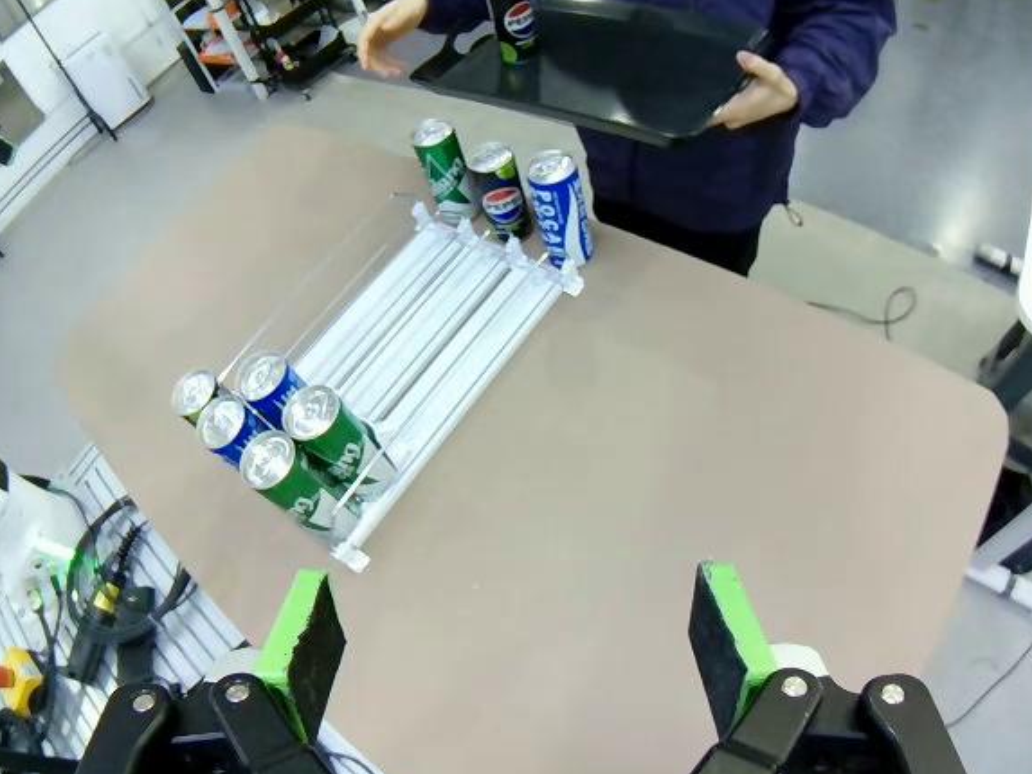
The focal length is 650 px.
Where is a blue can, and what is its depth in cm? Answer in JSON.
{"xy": [267, 380], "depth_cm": 53.5}
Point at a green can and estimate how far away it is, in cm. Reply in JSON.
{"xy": [434, 137], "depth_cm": 70.1}
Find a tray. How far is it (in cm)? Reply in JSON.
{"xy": [624, 69], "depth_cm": 60.7}
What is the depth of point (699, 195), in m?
0.836
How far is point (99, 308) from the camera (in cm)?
89.2
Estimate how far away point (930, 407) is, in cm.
54.4
